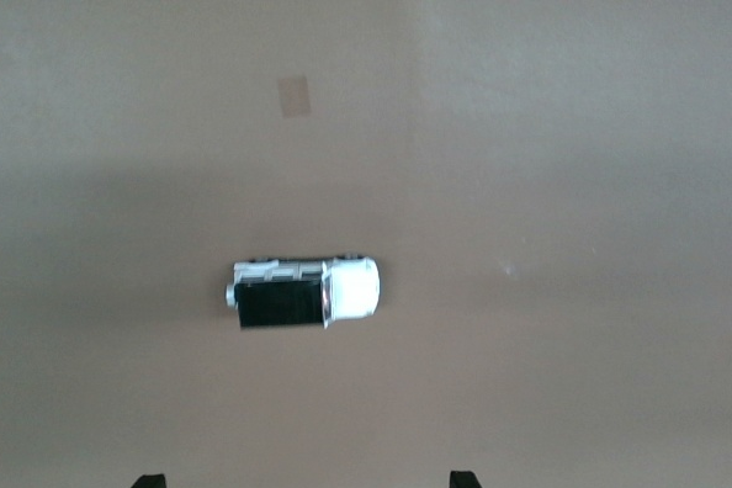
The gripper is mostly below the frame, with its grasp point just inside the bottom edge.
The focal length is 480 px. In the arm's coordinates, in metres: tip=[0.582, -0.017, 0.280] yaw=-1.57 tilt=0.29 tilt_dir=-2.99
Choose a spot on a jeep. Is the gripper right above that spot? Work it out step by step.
Jeep: pixel (303, 292)
Going straight down, the gripper lands at: (314, 253)
Error right in the picture ≈ -0.010 m
Error up in the picture ≈ -0.020 m
Picture right, in the arm's axes = (cos(yaw), sin(yaw)) = (cos(-1.57), sin(-1.57)) = (0.001, -1.000)
Picture up, in the arm's axes = (-sin(yaw), cos(yaw)) = (1.000, 0.001)
Move = error right × picture right + error up × picture up = -0.010 × (0.001, -1.000) + (-0.020) × (1.000, 0.001) = (-0.020, 0.010) m
Goal = tip + move = (0.582, -0.017) + (-0.020, 0.010) = (0.562, -0.007) m
Distance to move = √((-0.020)² + 0.010²) = 0.022 m
Lined up (within 0.02 m)? 0.022 ≥ 0.02, so no
